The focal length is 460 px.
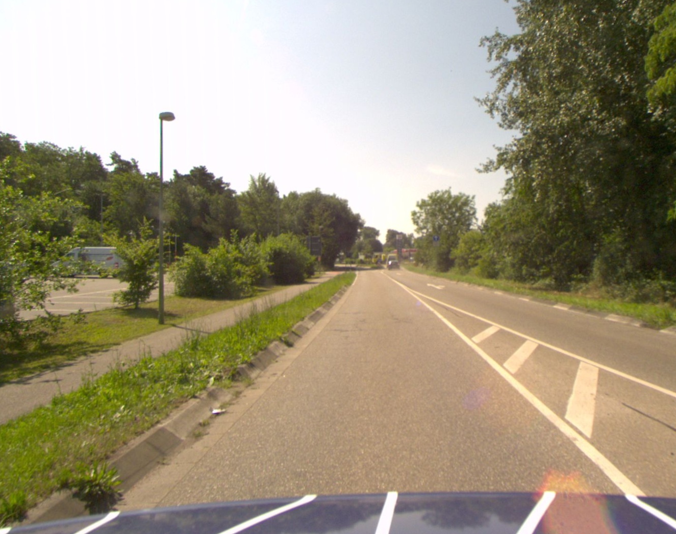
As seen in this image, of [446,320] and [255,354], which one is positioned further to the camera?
[446,320]

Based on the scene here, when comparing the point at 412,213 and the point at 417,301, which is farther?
the point at 412,213

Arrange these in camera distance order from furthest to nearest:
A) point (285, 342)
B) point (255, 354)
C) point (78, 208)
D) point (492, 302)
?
point (492, 302)
point (78, 208)
point (285, 342)
point (255, 354)

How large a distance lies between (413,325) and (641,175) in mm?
14041

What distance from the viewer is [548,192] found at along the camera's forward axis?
73.1 feet

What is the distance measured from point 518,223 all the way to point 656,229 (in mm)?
6109

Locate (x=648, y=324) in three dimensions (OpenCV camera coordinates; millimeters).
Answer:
(7515, 1394, 10332)

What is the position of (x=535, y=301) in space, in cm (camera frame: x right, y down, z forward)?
(732, 126, 1620)

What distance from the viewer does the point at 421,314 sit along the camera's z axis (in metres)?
13.5

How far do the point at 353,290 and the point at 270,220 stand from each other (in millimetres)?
52299

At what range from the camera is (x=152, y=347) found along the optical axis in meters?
10.9

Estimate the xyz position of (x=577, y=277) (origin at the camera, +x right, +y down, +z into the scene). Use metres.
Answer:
(11.24, 0.49, 20.37)

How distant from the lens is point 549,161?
17.4 meters

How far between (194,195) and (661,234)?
72.6 metres

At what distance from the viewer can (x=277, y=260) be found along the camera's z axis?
120ft

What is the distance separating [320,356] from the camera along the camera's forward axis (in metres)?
8.43

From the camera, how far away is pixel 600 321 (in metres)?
11.7

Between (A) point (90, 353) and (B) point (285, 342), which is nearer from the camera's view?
(B) point (285, 342)

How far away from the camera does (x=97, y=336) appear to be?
516 inches

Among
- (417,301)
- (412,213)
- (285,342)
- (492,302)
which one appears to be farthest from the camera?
(412,213)

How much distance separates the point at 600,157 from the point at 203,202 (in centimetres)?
7212

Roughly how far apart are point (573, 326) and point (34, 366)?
1159 cm

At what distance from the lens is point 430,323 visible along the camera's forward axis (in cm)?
1156
